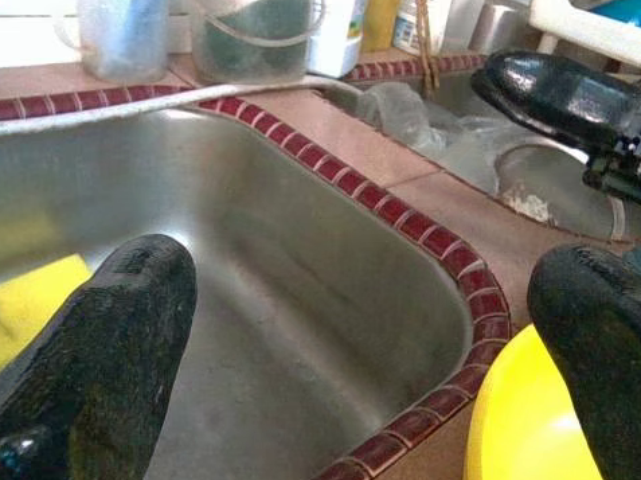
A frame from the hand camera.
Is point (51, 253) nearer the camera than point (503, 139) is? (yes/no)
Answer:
Yes
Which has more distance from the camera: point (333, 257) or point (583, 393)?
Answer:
point (333, 257)
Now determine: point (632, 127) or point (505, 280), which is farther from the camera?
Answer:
point (505, 280)
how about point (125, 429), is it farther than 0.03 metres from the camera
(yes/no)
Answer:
Yes
